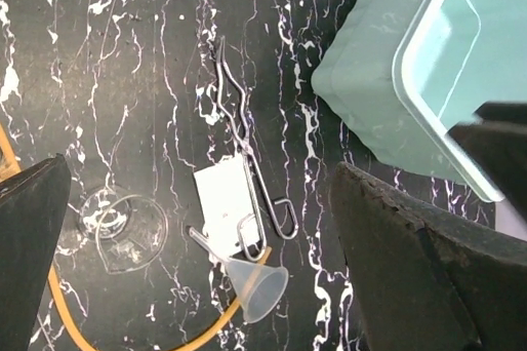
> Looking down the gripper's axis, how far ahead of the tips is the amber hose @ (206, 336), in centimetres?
Around 3.0 centimetres.
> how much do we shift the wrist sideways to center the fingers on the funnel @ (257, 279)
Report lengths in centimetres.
Right by 5.6 centimetres.
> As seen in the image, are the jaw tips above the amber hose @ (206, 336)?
Yes.
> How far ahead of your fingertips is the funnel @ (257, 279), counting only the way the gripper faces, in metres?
Around 0.072 metres.
